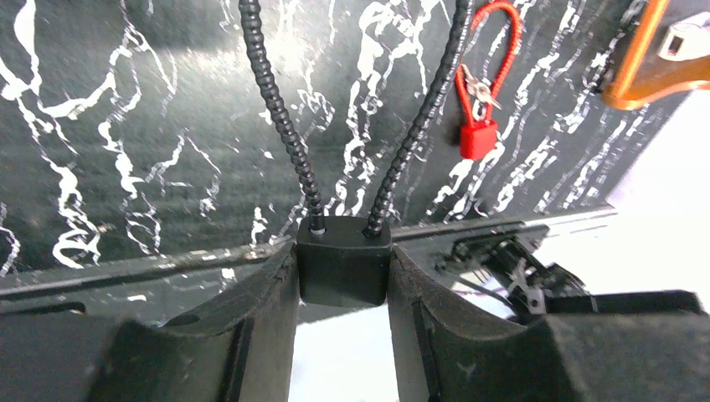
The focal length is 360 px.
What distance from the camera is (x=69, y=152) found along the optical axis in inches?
8.65

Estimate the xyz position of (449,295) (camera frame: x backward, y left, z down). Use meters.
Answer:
(-0.090, -0.025, 0.023)

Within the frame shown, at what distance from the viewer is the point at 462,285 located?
0.552 m

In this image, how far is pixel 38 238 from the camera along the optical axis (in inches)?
9.65

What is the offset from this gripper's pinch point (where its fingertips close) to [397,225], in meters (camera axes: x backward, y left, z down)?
(-0.259, -0.057, 0.006)

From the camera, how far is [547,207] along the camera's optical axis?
1.772 feet

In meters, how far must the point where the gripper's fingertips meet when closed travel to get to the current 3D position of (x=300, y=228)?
0.025

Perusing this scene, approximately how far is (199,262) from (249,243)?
0.154 feet

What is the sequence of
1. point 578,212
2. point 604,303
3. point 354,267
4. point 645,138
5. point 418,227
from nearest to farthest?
point 354,267 → point 604,303 → point 418,227 → point 645,138 → point 578,212

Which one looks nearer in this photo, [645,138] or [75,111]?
[75,111]

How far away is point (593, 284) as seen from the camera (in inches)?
27.97

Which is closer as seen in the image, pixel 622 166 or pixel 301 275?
pixel 301 275

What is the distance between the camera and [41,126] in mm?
205

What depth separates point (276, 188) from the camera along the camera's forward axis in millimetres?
304

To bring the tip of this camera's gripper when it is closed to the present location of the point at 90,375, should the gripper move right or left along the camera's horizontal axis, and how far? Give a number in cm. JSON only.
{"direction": "left", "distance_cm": 2.0}

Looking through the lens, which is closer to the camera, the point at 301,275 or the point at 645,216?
the point at 301,275

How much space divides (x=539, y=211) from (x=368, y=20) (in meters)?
0.420

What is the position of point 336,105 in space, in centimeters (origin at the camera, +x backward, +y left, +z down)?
(-27.8, 0.9, -7.6)

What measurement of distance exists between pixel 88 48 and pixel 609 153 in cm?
60.9

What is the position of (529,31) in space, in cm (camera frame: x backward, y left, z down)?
(-31.3, -15.8, -15.1)

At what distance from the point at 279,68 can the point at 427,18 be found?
0.381 feet

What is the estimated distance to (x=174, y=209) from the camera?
10.87 inches

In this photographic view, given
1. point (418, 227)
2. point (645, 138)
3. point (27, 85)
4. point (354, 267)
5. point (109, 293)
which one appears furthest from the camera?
point (645, 138)

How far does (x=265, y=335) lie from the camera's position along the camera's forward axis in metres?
0.078

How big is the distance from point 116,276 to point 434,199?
316mm

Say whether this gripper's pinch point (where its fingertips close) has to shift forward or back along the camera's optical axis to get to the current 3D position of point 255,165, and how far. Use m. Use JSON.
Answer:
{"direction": "forward", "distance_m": 0.133}

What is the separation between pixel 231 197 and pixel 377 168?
0.133 metres
